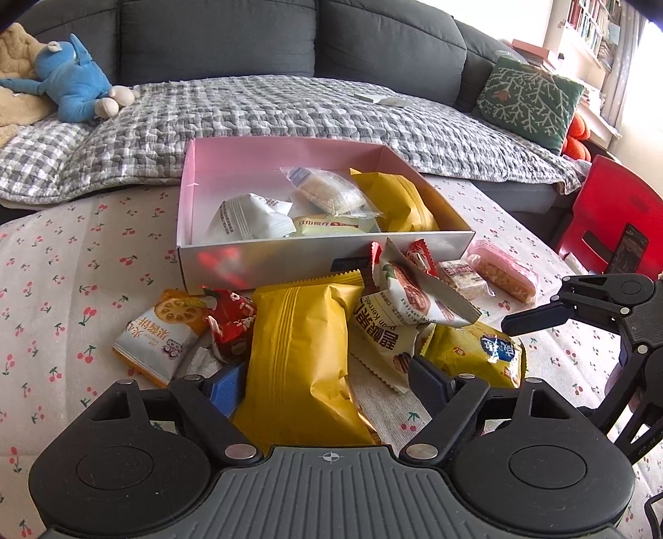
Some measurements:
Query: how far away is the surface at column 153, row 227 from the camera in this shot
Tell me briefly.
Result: The distance from the camera to the surface at column 153, row 227 is 0.261 m.
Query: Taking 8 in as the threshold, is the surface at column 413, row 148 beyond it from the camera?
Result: Yes
